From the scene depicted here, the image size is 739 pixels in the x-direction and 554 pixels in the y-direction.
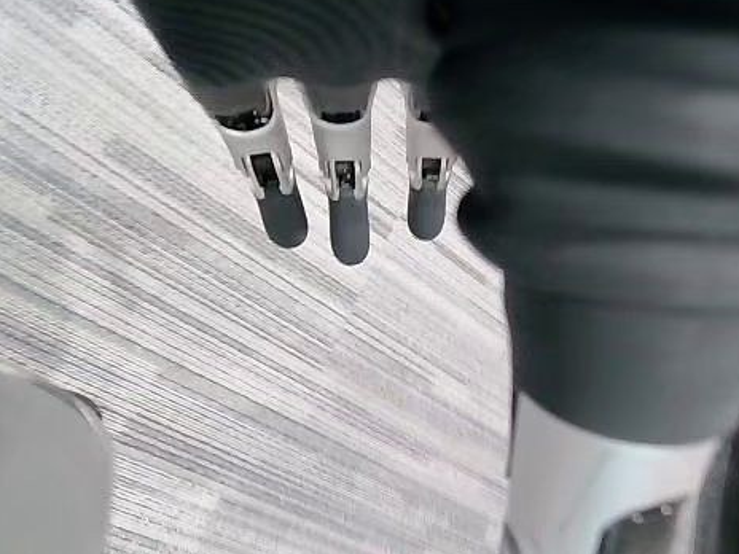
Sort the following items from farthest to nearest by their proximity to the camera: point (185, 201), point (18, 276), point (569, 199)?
point (185, 201), point (18, 276), point (569, 199)

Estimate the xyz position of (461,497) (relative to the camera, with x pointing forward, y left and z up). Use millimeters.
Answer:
(661, -130, -317)

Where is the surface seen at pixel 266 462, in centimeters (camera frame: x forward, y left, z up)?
(51.9, 11.6, -20.8)

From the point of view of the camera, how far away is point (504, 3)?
4.7 cm

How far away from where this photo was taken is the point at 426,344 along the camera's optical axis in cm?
67.0

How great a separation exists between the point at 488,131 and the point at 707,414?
42 millimetres

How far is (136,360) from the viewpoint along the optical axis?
0.465m

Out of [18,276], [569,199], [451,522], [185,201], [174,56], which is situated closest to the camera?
[569,199]

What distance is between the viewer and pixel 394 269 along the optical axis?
2.171ft

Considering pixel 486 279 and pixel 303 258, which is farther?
pixel 486 279

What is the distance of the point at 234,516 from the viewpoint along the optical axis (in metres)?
0.490

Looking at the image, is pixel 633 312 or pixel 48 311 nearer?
pixel 633 312

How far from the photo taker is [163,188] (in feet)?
1.675

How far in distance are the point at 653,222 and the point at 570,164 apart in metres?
0.010

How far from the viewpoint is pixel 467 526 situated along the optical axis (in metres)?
0.658

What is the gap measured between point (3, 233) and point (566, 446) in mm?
508

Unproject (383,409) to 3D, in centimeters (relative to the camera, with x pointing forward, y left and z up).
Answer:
(61.5, -1.7, -17.5)

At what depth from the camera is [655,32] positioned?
0.142ft

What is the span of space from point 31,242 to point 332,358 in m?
0.327

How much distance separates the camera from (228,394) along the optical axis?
510 millimetres

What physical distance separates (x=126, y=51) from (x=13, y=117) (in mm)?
130

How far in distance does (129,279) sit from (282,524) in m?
0.312

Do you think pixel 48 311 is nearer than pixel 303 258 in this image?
Yes
